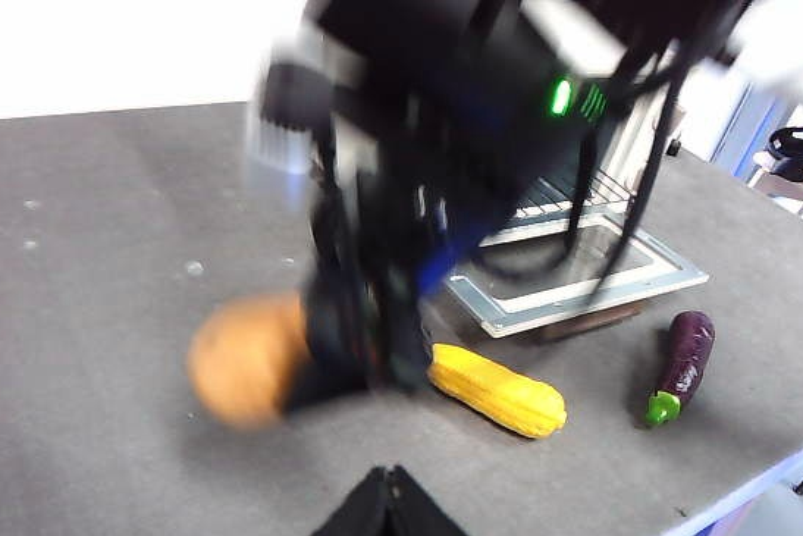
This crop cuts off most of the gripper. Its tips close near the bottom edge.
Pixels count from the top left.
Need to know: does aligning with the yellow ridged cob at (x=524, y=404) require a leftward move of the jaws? No
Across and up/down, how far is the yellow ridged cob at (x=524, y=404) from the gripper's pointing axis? 10.8 cm right, 15.2 cm down.
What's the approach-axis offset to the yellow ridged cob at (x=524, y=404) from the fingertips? Roughly 37.5 cm.
